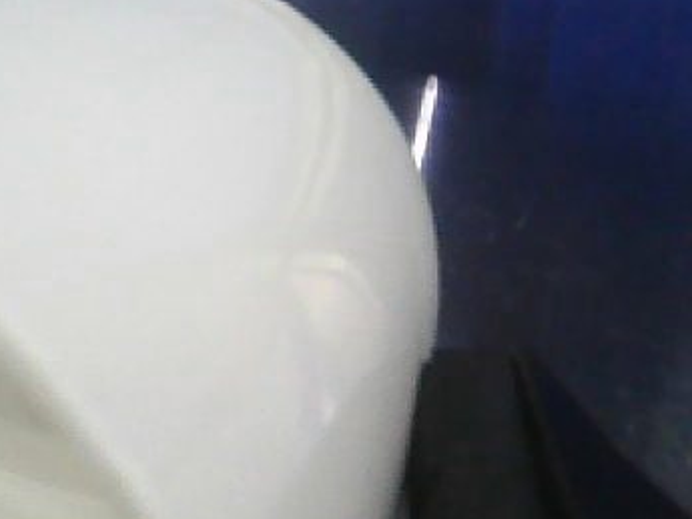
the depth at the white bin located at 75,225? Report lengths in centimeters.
7.9 centimeters.
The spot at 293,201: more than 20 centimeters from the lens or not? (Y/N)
N.
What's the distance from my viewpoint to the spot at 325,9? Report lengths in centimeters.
50.5 centimeters.
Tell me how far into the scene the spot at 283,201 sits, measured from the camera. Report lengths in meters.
0.093 meters.
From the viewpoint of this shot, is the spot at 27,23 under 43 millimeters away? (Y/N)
N.
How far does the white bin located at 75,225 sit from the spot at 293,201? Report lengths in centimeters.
2.2 centimeters.
